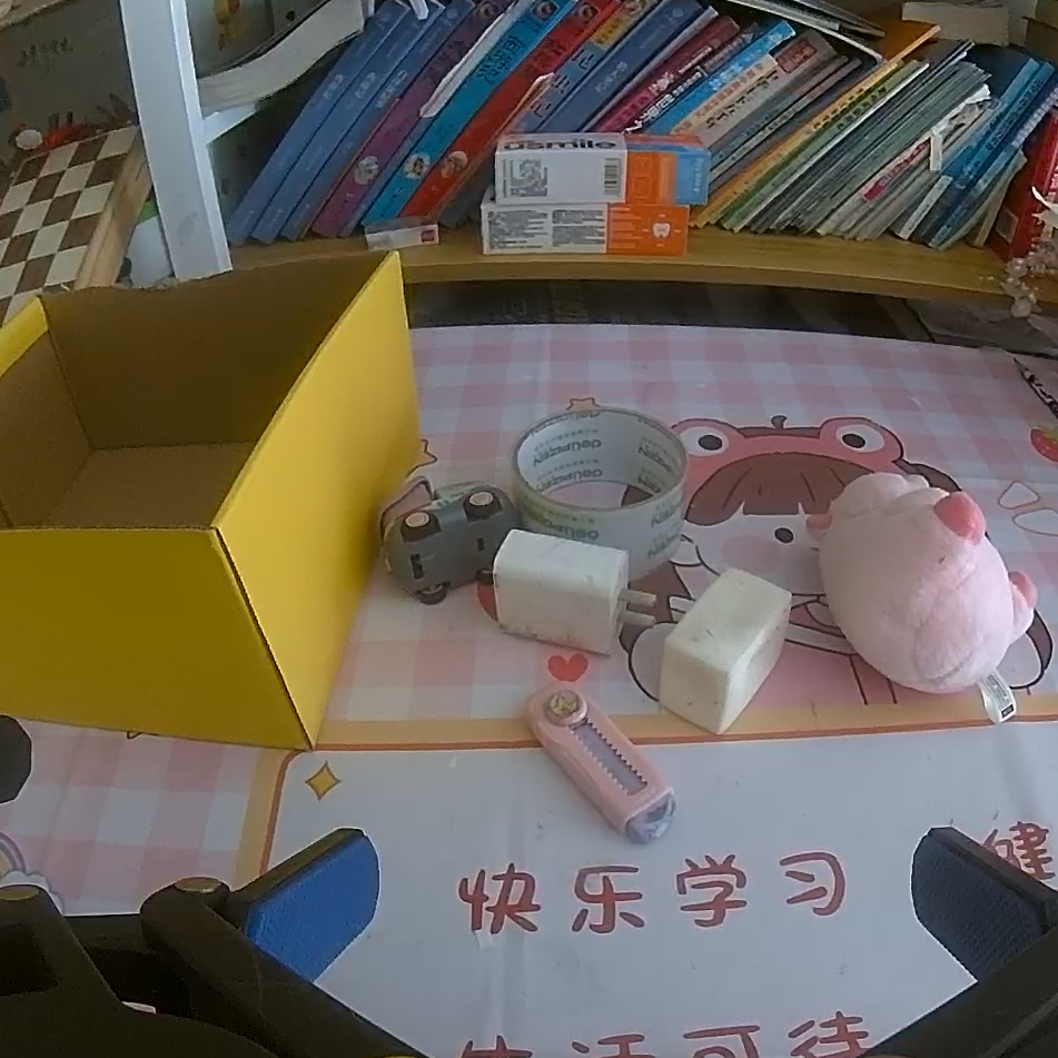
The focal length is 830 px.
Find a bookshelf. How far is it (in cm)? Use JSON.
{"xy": [670, 99], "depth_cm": 50.3}
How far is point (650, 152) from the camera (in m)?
0.49
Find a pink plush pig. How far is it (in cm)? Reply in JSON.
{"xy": [926, 589], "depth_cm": 29.6}
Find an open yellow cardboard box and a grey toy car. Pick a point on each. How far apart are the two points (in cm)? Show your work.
Open yellow cardboard box: at (269, 522), depth ≈ 26.4 cm
Grey toy car: at (447, 541), depth ≈ 35.5 cm
Gap across the image ≈ 4.3 cm
Depth gap = 35.5 - 26.4 = 9.1 cm
Distance = sqrt(gap across the image^2 + depth gap^2) = sqrt(4.3^2 + 9.1^2) = 10.1 cm
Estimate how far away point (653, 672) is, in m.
0.35
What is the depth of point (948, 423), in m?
0.49
